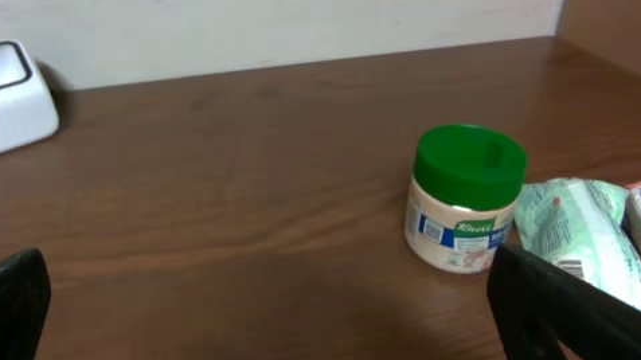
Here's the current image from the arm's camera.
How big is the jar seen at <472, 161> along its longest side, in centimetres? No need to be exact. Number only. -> 10
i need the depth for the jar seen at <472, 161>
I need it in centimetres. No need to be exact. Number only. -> 26
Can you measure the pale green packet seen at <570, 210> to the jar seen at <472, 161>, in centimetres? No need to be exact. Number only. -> 9
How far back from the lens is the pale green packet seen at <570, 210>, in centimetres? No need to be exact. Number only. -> 29
